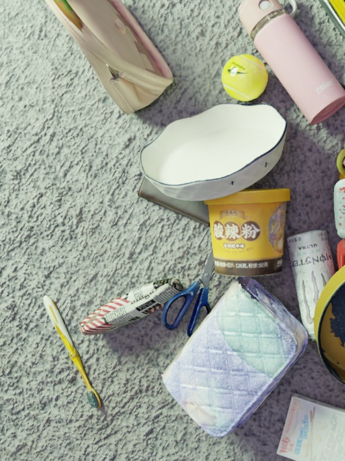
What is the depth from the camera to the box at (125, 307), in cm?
86.8
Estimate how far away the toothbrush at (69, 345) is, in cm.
90.4
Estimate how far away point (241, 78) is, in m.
0.818
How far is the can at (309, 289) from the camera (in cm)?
82.0
